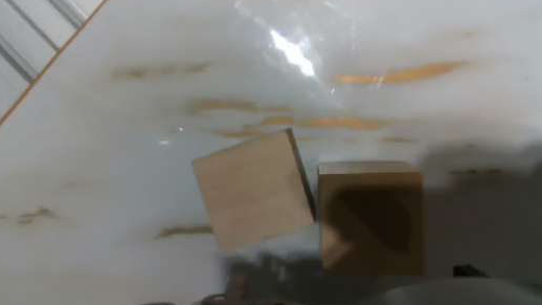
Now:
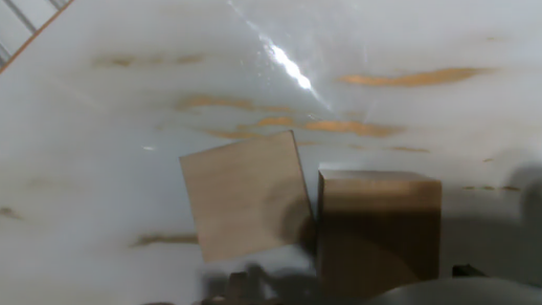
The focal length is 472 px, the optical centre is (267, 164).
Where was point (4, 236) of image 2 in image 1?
[44, 233]
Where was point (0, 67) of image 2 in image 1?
[29, 84]
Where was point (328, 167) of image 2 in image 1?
[327, 159]
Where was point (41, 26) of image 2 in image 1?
[63, 45]
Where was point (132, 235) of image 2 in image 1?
[155, 227]
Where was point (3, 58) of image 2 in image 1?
[32, 75]
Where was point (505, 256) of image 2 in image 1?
[490, 231]
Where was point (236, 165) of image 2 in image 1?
[242, 164]
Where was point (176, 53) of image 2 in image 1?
[184, 64]
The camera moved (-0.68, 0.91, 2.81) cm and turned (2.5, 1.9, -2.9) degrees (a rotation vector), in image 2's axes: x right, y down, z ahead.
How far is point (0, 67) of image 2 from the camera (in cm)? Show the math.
Same point in image 1: (29, 84)
Lens distortion: small
With the camera's turn undone = (29, 84) rotated by (-2.5, -1.9, 2.9) degrees = (15, 91)
Shift in y = 91 - 67 = 24 px
Pixels from centre = 91 - 164 = -73 px
Depth = (focal length · move down - pixels from centre · move ahead) / shift = (472 · 0.91 - (-73) · 2.81) / 24 = (429.52 - (-205.13)) / 24 = 634.65 / 24 = 26.4 cm
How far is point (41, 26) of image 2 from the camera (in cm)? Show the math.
Same point in image 1: (63, 45)
Lens distortion: small
With the camera's turn undone = (63, 45) rotated by (-2.5, -1.9, 2.9) degrees = (52, 55)
Shift in y = 55 - 26 = 29 px
Pixels from centre = 55 - 164 = -109 px
Depth = (focal length · move down - pixels from centre · move ahead) / shift = (472 · 0.91 - (-109) · 2.81) / 29 = (429.52 - (-306.29)) / 29 = 735.81 / 29 = 25.4 cm
